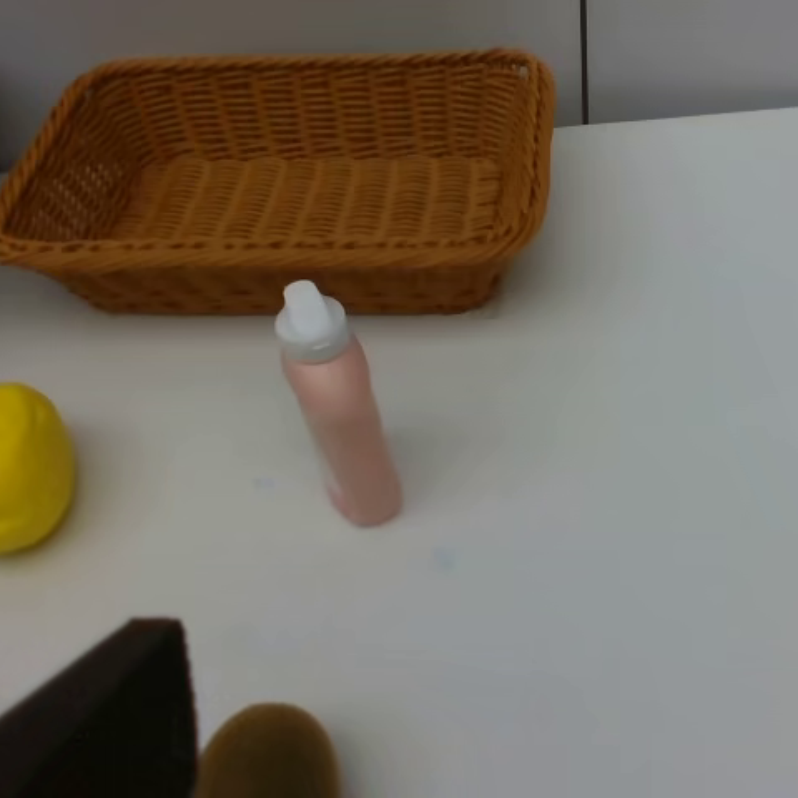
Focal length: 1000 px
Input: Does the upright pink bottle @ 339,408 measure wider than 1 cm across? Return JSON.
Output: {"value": true}
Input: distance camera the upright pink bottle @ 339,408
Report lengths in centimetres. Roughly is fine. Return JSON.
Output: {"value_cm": 40}
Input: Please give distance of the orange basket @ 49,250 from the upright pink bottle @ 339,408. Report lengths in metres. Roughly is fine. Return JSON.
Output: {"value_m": 0.23}
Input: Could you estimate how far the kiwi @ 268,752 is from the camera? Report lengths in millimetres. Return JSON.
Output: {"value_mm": 351}
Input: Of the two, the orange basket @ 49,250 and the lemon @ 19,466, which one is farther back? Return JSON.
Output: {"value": "orange basket"}
